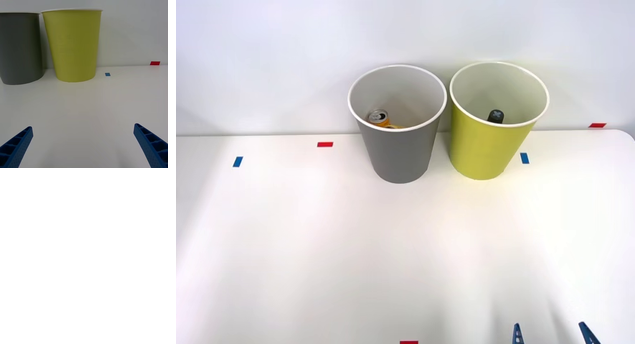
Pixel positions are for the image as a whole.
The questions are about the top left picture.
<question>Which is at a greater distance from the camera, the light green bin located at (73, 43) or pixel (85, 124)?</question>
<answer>light green bin located at (73, 43)</answer>
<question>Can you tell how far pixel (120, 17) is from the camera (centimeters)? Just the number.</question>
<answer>57.7</answer>
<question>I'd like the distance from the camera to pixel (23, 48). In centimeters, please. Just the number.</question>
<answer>45.2</answer>
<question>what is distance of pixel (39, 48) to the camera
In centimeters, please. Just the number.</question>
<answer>51.2</answer>
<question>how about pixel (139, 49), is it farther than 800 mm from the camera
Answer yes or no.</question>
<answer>No.</answer>
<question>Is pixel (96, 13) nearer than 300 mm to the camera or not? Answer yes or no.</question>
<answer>No.</answer>
